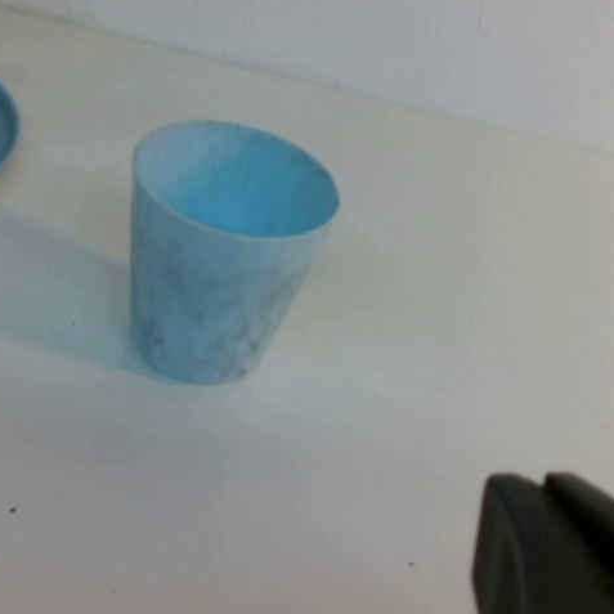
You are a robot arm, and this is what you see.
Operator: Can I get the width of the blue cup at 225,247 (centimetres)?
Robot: Maybe 6.9 centimetres.
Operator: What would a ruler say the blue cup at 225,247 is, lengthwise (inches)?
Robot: I make the blue cup at 225,247 about 4.1 inches.
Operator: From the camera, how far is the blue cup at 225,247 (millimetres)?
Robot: Somewhere near 259 millimetres.
